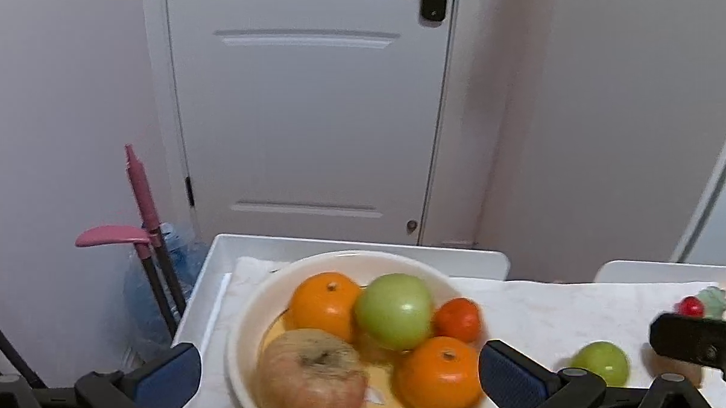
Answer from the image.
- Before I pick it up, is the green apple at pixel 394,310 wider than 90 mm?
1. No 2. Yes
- 1
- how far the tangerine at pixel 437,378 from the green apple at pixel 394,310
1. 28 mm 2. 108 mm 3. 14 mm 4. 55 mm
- 4
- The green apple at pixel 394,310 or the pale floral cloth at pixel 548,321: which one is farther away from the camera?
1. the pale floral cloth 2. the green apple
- 1
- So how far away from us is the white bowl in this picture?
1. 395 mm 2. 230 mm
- 1
